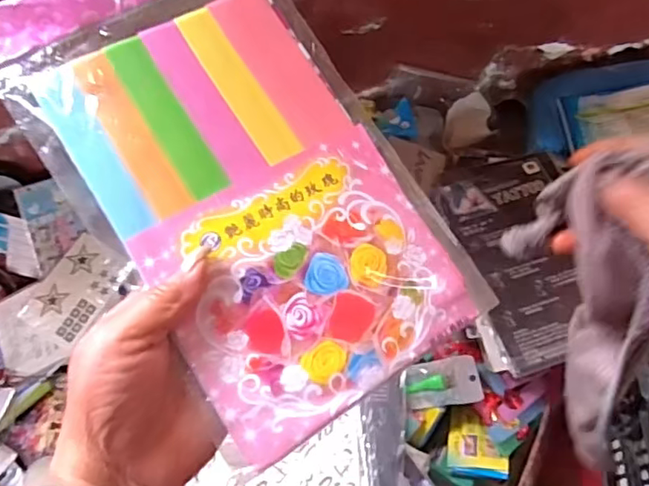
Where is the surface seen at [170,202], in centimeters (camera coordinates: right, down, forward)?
(-7.8, -2.1, 30.1)

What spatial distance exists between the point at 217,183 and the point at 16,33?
0.444 feet

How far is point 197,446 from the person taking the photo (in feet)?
0.925

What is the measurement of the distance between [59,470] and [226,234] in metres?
0.126

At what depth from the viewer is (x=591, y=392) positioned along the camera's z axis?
1.035 ft

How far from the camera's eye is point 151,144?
307 mm

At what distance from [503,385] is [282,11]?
1.654ft

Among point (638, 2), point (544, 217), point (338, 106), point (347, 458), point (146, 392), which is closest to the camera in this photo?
point (146, 392)

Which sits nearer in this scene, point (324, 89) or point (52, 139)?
point (52, 139)

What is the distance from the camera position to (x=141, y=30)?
0.324 metres

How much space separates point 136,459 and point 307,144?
0.175 meters

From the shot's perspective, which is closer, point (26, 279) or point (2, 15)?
point (2, 15)

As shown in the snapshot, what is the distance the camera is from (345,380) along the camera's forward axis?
0.299 meters

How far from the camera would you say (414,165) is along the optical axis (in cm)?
81.9

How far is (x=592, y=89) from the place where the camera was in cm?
85.2

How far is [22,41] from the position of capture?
316mm

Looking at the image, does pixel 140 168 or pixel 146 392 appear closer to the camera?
pixel 146 392

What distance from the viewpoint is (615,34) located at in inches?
33.78

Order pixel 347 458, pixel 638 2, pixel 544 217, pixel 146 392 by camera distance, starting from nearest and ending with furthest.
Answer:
pixel 146 392 → pixel 544 217 → pixel 347 458 → pixel 638 2

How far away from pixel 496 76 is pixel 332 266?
705 mm

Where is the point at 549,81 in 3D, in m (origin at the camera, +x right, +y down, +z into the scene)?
(0.370, -0.266, 0.924)

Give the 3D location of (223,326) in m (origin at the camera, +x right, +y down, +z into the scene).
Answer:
(-0.050, 0.041, 0.295)
